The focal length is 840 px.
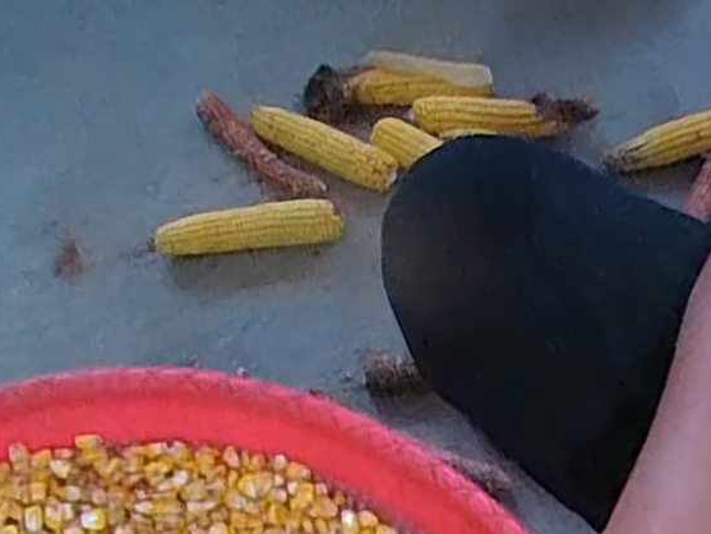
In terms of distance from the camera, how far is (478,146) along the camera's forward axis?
42.9 centimetres

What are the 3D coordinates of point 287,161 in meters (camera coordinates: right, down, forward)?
(-0.079, -0.123, 0.975)

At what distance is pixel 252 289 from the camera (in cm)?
92.4

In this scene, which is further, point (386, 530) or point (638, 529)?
point (386, 530)

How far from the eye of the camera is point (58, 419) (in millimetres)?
391

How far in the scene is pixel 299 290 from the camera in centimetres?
90.7

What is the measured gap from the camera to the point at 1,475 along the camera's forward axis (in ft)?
1.298

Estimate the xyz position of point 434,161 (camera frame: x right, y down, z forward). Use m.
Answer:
(0.041, -0.054, 0.430)

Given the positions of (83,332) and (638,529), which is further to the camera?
(83,332)

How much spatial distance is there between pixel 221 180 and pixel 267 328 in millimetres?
198

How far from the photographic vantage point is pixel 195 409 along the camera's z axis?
15.22 inches

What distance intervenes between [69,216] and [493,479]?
21.96 inches

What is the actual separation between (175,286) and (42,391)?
54.5 cm

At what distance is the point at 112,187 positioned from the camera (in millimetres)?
961

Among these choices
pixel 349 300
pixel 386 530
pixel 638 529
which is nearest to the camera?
pixel 638 529

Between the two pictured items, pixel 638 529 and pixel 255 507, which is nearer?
pixel 638 529

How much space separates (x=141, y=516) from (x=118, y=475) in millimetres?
23

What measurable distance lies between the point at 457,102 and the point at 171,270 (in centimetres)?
38.9

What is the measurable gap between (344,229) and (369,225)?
0.098 ft

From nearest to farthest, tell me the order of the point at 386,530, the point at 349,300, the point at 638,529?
1. the point at 638,529
2. the point at 386,530
3. the point at 349,300

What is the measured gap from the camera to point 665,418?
0.309 meters

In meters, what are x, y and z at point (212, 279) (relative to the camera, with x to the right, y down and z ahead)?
(-0.158, 0.013, 0.927)

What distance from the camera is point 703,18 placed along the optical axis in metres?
1.182
